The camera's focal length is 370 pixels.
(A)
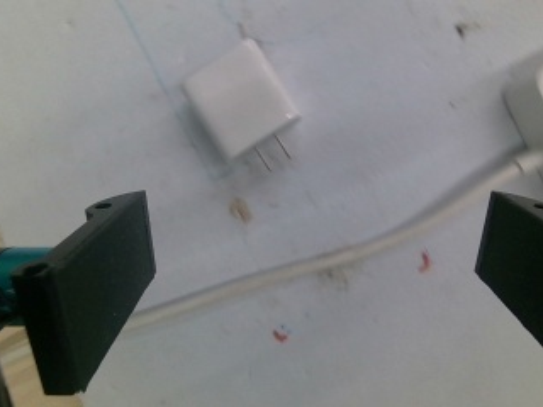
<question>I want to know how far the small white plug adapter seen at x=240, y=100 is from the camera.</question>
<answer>Roughly 0.192 m</answer>
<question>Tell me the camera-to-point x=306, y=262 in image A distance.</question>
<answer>Roughly 0.218 m</answer>
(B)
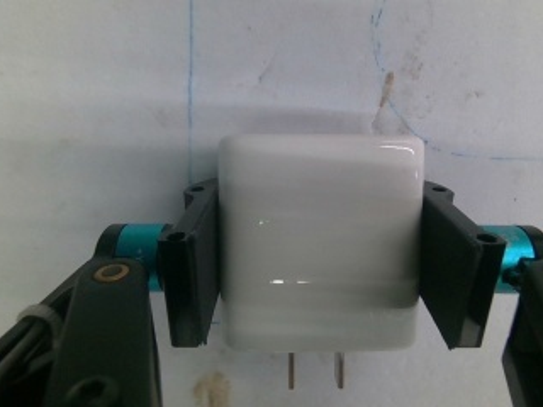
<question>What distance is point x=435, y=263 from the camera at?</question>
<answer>Roughly 0.078 m</answer>
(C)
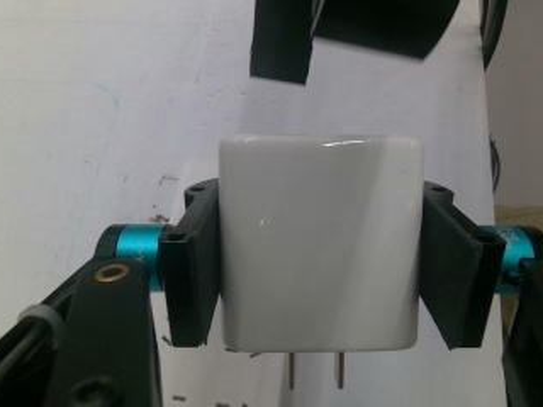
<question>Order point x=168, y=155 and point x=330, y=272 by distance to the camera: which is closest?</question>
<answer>Point x=330, y=272</answer>
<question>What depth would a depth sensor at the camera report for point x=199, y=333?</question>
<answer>Roughly 0.078 m</answer>
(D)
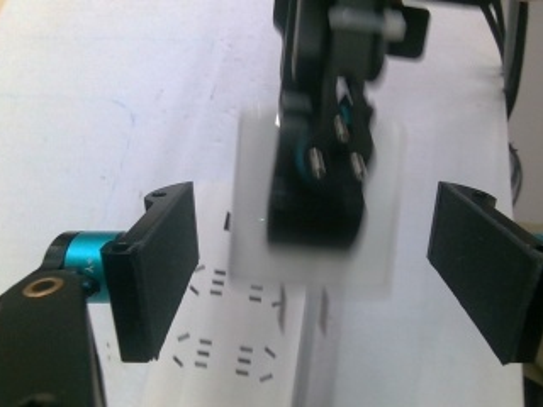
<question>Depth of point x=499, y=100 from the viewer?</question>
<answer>Roughly 0.279 m</answer>
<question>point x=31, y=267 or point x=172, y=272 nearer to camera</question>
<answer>Point x=172, y=272</answer>
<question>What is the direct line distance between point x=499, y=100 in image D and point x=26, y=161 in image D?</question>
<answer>Roughly 0.393 m</answer>
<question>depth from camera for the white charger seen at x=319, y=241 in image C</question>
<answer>Roughly 0.088 m</answer>
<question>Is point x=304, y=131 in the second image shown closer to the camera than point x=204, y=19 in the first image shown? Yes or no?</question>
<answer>Yes</answer>
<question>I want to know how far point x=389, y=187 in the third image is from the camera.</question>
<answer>Roughly 0.087 m</answer>
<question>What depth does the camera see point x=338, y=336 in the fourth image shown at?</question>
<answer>Roughly 0.236 m</answer>
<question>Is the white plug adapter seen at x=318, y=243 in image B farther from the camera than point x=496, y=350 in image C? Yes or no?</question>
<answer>No</answer>
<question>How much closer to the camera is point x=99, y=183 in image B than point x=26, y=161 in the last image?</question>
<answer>0.214 m</answer>
